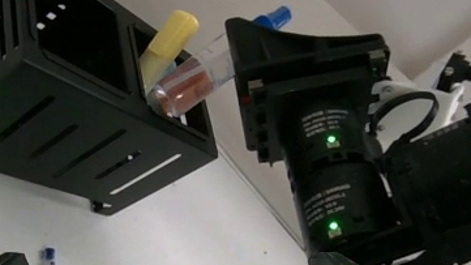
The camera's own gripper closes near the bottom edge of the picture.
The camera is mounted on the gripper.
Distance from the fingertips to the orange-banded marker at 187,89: 276 millimetres.
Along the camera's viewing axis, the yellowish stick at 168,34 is 394 millimetres out.
